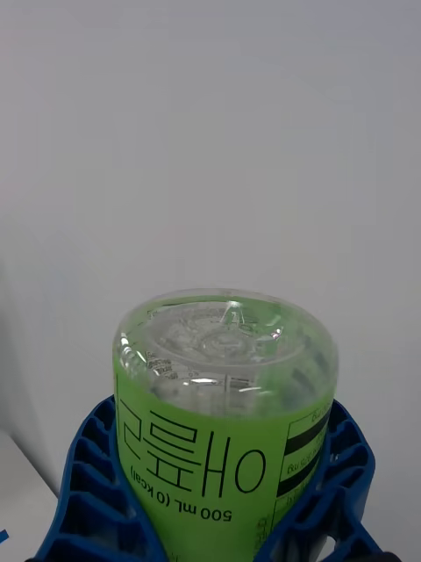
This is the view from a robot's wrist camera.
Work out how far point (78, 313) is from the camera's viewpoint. about 44.7cm
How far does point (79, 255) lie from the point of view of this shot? about 42.1cm
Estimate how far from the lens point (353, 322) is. about 23.9cm
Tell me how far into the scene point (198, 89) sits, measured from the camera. about 27.1cm
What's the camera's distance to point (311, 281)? about 24.8cm
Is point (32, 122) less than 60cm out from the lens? yes
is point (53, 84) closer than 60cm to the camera yes
